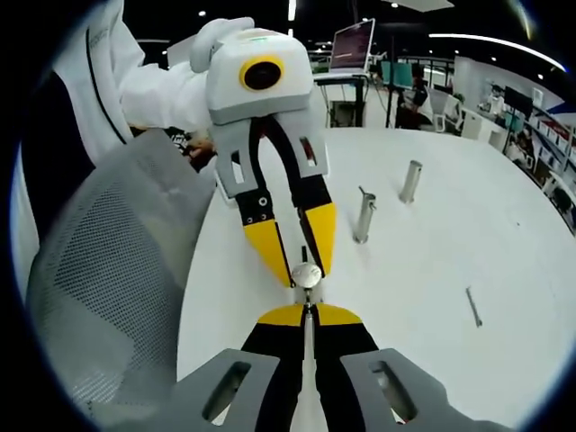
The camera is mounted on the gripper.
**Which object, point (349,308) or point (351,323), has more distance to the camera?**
I'd go with point (349,308).

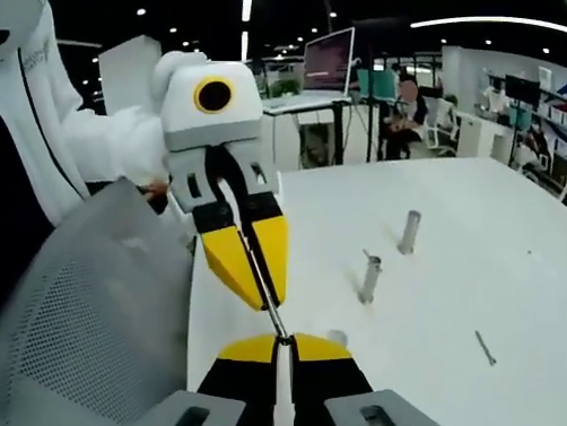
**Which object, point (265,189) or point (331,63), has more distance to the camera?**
I'd go with point (331,63).

